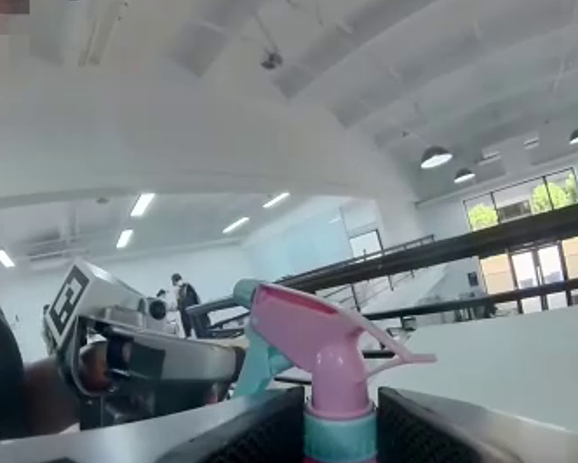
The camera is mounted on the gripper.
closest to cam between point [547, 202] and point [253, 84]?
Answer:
point [253, 84]
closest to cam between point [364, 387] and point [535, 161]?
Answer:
point [364, 387]
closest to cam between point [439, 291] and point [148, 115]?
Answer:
point [148, 115]
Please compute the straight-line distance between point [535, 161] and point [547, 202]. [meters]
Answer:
1.11
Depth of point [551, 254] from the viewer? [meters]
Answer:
4.62
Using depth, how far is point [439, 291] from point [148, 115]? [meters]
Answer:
7.16
